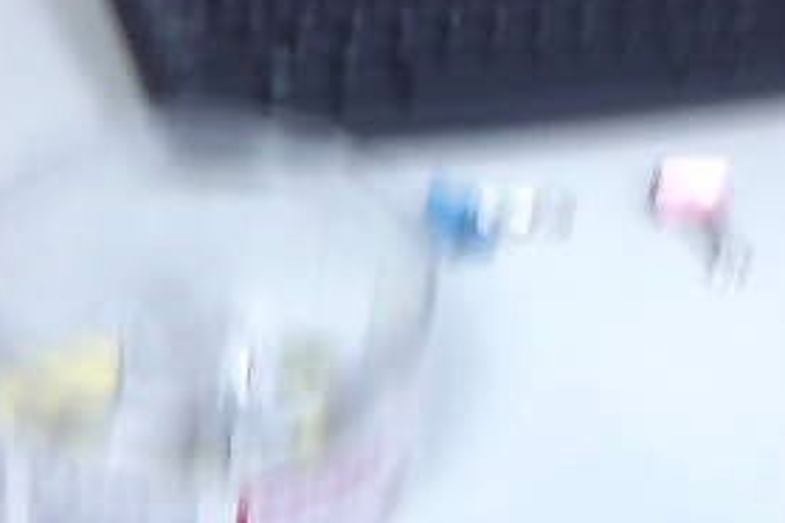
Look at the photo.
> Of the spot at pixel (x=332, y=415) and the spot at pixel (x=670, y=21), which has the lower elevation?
It's the spot at pixel (x=670, y=21).
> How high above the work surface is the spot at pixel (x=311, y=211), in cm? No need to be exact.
It's 5 cm up.
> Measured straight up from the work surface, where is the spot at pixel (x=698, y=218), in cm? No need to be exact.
It's 0 cm up.
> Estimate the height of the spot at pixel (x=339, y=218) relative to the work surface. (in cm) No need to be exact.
Its height is 5 cm.
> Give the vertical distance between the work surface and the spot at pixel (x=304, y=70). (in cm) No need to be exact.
It's 2 cm up.
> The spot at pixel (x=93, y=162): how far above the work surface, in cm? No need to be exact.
Its height is 6 cm.
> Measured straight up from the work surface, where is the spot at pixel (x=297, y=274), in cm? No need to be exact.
Its height is 4 cm.
